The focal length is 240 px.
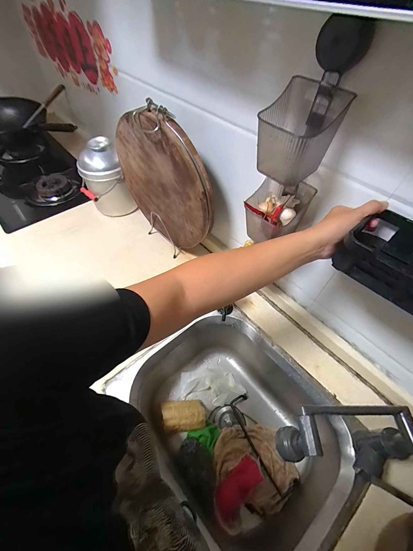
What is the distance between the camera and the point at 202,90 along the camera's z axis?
71.6 centimetres

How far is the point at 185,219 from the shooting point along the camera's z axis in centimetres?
68.5

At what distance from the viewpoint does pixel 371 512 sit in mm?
446

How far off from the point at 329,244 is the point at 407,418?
32.4 cm

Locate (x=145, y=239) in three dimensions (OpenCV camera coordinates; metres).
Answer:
(-0.233, -0.136, 0.918)

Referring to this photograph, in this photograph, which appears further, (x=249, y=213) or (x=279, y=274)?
(x=249, y=213)

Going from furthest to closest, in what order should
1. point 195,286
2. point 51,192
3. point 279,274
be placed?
point 51,192 → point 279,274 → point 195,286

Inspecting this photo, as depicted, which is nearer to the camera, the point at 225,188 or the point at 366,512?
the point at 366,512

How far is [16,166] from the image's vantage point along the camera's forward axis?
53.82 inches

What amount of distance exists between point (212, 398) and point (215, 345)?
0.156m

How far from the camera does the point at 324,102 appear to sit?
375mm

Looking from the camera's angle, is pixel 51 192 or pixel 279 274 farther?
pixel 51 192

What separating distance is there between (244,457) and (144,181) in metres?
0.789

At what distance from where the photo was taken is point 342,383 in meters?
0.579

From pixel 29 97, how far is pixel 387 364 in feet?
6.798

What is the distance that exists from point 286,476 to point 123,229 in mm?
920

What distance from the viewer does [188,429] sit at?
2.195ft

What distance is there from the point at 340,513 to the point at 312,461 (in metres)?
0.189

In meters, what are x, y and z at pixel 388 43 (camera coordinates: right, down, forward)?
(0.218, -0.279, 0.289)

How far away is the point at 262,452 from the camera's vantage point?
0.643 meters

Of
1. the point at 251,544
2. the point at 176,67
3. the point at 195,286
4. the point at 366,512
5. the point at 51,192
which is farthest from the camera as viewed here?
the point at 51,192

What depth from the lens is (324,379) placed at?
0.586 metres

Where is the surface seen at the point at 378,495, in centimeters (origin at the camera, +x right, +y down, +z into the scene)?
(32.8, 41.9, 45.9)
